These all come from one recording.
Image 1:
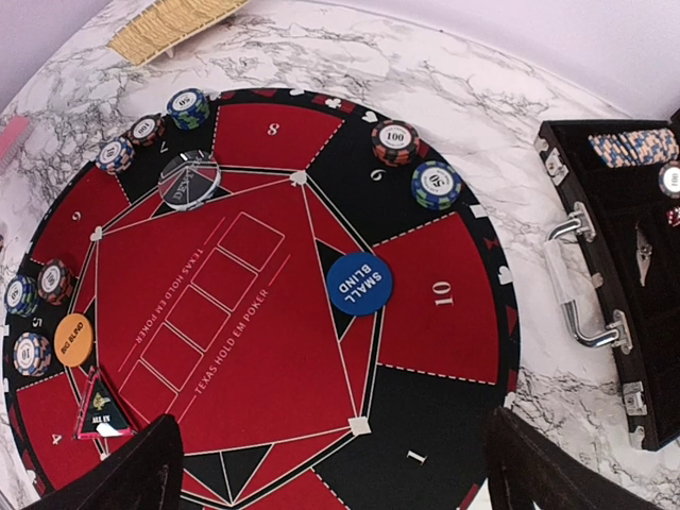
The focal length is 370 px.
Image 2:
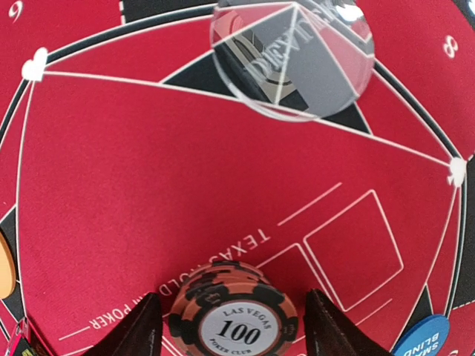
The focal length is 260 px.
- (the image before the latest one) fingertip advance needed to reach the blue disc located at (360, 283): 16.9 cm
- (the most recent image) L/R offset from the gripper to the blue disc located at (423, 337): Right: 11.2 cm
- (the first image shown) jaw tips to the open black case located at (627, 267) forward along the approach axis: 13.2 cm
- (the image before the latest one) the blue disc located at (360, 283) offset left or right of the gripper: Right: 2.1 cm
